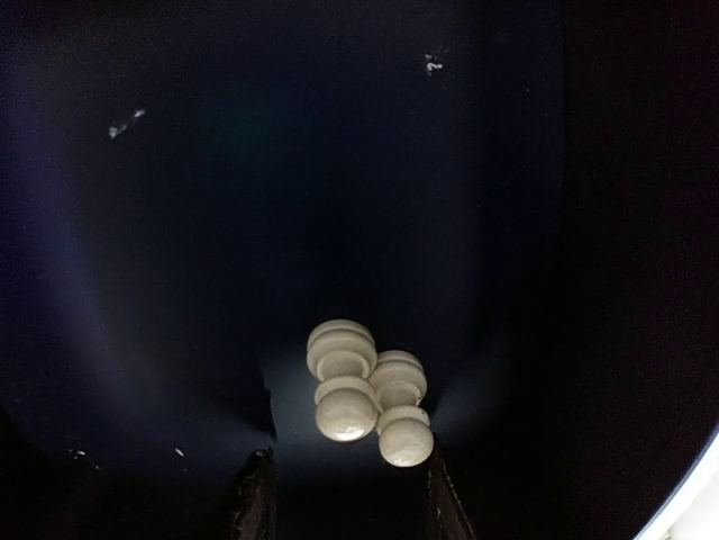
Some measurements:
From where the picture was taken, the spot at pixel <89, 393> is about 94 mm away.
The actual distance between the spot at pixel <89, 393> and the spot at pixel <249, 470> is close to 58 mm.
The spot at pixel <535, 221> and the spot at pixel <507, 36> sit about 41 mm from each other.
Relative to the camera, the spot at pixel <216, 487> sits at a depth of 112 mm.
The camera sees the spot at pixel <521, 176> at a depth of 76 mm.
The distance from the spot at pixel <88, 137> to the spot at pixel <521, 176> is 94 mm.
